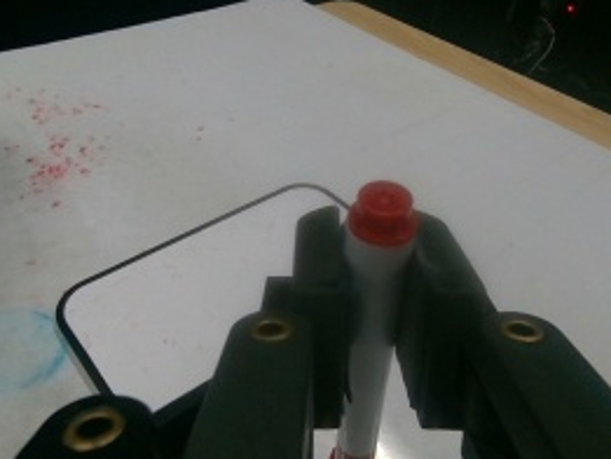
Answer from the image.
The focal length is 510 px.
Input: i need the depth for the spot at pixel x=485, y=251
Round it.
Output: 11in
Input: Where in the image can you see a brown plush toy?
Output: No brown plush toy in view, so I can't say.
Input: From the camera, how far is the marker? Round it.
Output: 4in
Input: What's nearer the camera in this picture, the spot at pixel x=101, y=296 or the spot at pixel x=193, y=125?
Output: The spot at pixel x=101, y=296
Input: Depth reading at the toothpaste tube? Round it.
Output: I can't spot any toothpaste tube.
